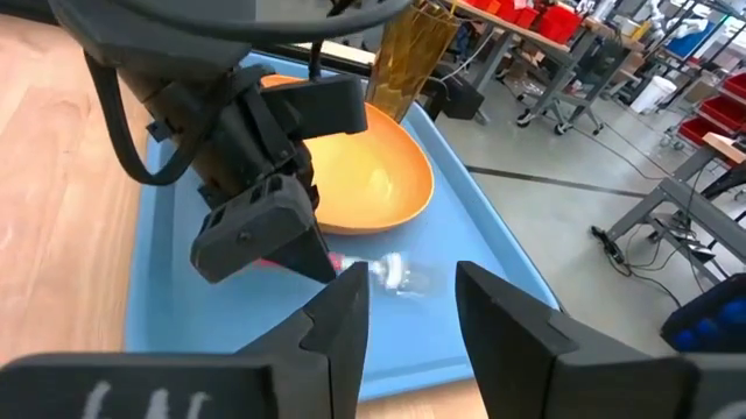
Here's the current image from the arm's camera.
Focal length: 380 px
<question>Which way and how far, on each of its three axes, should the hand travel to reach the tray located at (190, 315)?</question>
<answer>12.9 cm left; 9.3 cm down; 10.7 cm forward</answer>
